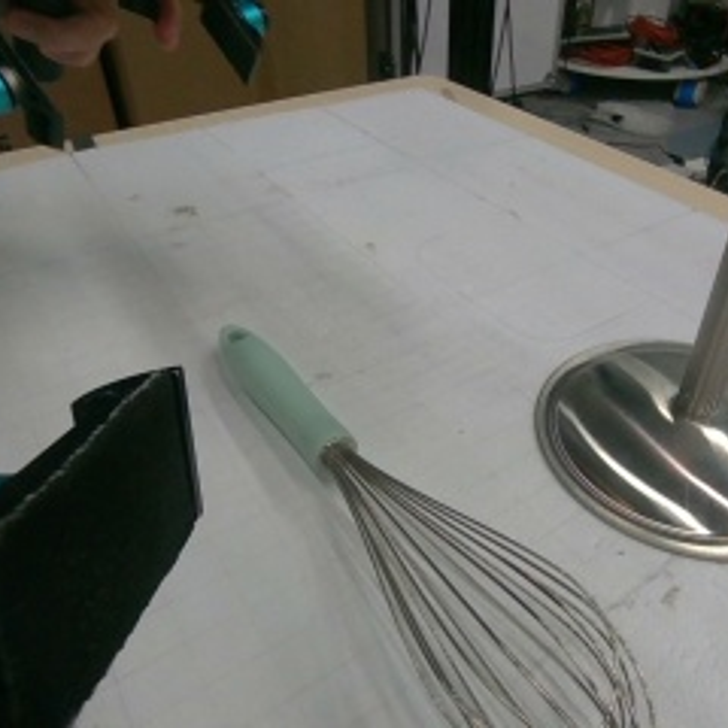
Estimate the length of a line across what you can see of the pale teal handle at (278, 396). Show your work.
Physical size ≈ 2.3 cm
Endpoints: (261, 411), (298, 379)
Size in the image = √((298 − 261)² + (411 − 379)²) = 49 px
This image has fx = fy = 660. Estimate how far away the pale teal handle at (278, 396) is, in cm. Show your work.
Distance from the camera = focal length × physical size / size in the image = 660 × 2.3 / 49 = 31.0 cm
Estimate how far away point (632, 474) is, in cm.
29.2
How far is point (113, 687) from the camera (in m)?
0.222
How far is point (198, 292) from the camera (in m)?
0.420
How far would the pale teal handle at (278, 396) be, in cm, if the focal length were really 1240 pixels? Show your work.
Distance from the camera = focal length × physical size / size in the image = 1240 × 2.3 / 49 = 58.2 cm
